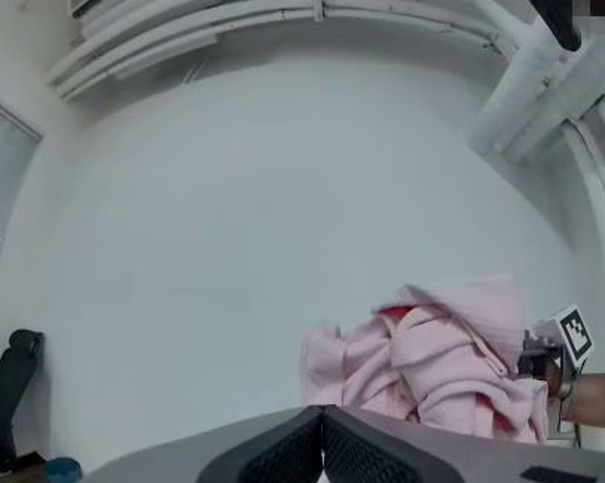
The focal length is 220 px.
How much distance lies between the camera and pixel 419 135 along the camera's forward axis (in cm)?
95.0

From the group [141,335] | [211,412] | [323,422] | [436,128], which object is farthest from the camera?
[436,128]

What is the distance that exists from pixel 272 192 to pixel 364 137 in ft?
1.55

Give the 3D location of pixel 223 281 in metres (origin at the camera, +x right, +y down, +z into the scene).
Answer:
(-0.293, 0.140, 0.803)

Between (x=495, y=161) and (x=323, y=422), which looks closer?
(x=323, y=422)

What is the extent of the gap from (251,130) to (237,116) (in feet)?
0.51

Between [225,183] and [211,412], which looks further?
[225,183]

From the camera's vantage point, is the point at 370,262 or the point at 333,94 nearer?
the point at 370,262

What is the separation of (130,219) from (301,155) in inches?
34.25

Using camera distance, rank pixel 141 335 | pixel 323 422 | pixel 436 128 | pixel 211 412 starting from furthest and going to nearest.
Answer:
pixel 436 128 > pixel 141 335 > pixel 211 412 > pixel 323 422

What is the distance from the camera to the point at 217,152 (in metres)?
1.05

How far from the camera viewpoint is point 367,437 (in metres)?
0.06

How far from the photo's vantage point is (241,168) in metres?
0.98

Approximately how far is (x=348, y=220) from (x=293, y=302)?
0.36 metres

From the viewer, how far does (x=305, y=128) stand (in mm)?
1025

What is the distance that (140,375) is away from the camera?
714 mm

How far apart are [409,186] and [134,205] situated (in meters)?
1.27

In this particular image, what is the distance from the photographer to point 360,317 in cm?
68.7

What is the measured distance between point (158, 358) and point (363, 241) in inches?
35.96

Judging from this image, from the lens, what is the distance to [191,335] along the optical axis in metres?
0.75

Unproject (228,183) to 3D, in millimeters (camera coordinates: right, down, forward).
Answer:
(-315, -254, 964)

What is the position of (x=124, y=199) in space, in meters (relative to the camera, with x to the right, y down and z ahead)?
(-0.936, -0.262, 1.059)

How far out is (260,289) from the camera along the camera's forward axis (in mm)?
772
